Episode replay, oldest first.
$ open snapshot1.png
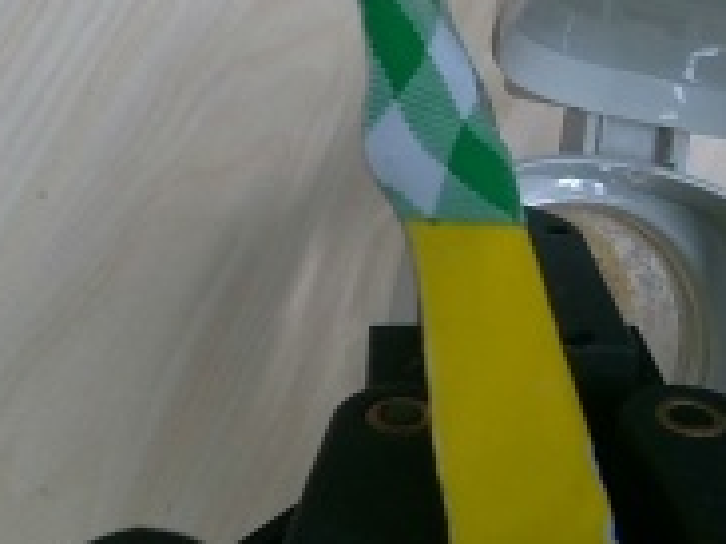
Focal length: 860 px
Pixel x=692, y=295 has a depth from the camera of 18.9 cm.
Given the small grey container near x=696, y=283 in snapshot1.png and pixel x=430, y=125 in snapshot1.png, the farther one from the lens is the small grey container near x=696, y=283 in snapshot1.png.
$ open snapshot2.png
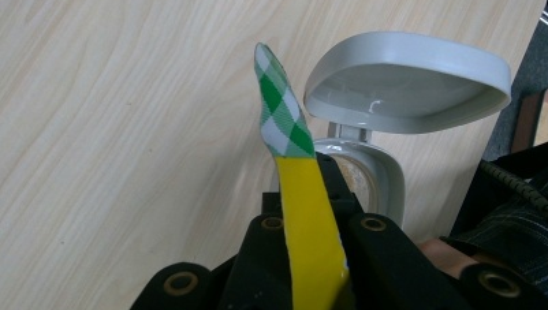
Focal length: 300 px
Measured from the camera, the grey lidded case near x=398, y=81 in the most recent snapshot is 13.4 cm away.
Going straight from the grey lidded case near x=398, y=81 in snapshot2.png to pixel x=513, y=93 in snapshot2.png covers 122.3 cm.
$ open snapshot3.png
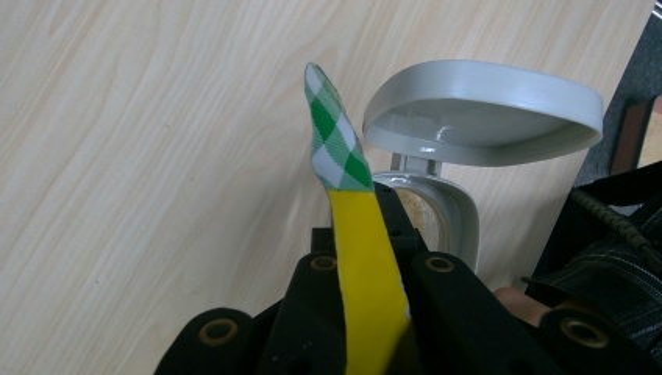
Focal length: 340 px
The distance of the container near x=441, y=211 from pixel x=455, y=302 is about 13.7 cm.
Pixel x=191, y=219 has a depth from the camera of 25.6 cm.
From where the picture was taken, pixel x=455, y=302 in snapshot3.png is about 6.1 cm away.
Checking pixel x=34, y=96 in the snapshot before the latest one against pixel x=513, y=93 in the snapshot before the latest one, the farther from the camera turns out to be pixel x=513, y=93 in the snapshot before the latest one.
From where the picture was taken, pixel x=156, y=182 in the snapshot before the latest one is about 25.4 cm away.
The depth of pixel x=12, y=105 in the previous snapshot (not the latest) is 24.4 cm.
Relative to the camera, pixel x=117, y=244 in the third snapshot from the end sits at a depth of 25.9 cm.
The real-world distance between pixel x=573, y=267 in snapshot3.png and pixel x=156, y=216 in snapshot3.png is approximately 30.7 cm.
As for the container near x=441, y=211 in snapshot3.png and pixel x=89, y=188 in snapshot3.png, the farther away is pixel x=89, y=188 in snapshot3.png.
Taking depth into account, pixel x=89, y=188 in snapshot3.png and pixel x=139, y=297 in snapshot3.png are 8.9 cm apart.
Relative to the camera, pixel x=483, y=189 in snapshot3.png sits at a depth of 28.4 cm.
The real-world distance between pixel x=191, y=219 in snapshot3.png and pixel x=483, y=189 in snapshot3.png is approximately 23.6 cm.
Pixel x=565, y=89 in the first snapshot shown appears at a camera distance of 16.1 cm.
